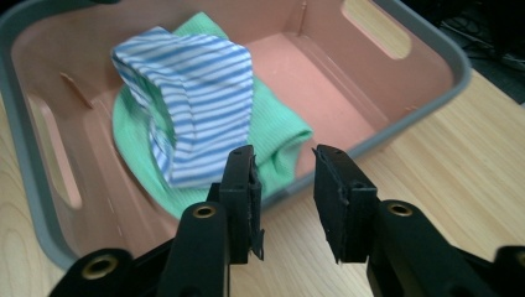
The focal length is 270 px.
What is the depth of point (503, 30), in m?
1.245
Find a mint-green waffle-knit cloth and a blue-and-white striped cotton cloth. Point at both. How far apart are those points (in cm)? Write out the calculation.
Mint-green waffle-knit cloth: at (279, 130), depth ≈ 21.2 cm
Blue-and-white striped cotton cloth: at (186, 74), depth ≈ 22.4 cm
Gap across the image ≈ 9.0 cm
Depth gap = 22.4 − 21.2 = 1.2 cm
Straight-line distance = √(gap across the image² + depth gap²) = √(9.0² + 1.2²) = 9.1 cm
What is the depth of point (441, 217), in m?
0.224
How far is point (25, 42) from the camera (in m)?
0.172
